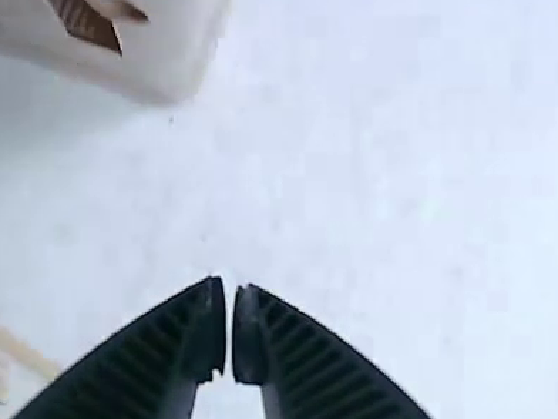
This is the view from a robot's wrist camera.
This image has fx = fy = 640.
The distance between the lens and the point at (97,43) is 0.252 m.
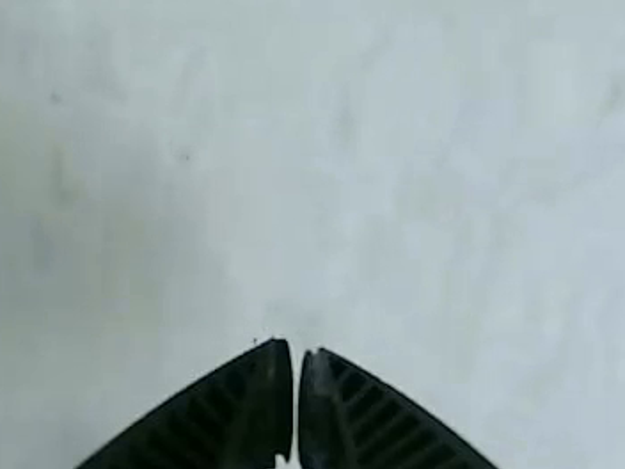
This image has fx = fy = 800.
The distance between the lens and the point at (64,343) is 0.173 m.
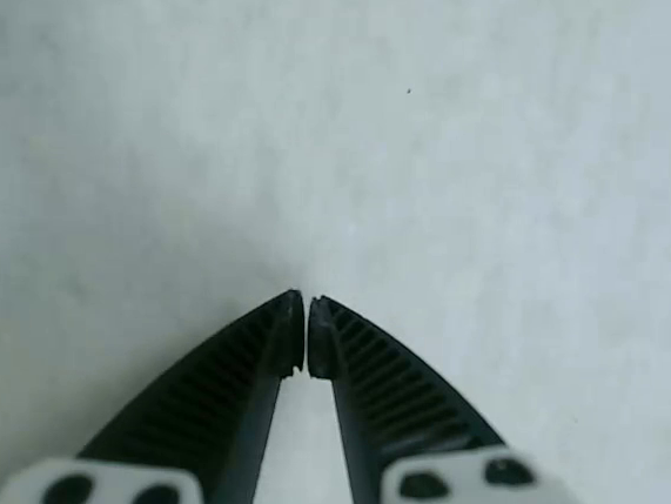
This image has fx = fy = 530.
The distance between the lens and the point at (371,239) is 0.144 m.
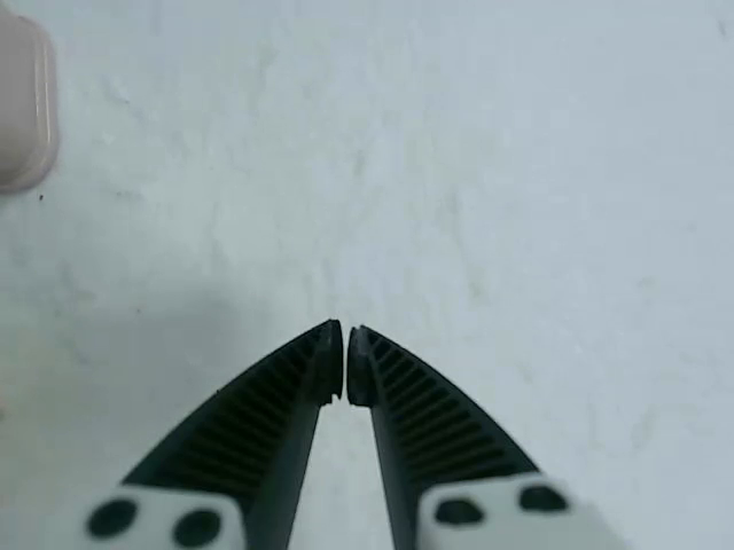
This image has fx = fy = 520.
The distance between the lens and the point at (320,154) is 0.213 m.
